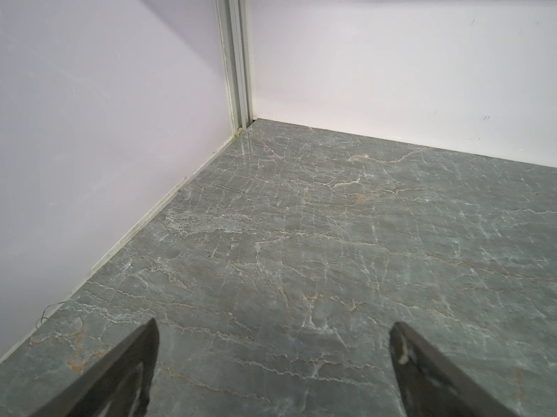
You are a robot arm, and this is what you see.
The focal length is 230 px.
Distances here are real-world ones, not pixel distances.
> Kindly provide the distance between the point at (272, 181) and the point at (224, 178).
7.0 cm
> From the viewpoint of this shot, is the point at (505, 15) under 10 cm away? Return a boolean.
false
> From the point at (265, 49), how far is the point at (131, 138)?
27.7 cm
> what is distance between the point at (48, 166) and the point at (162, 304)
15.2 cm
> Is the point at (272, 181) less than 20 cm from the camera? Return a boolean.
false
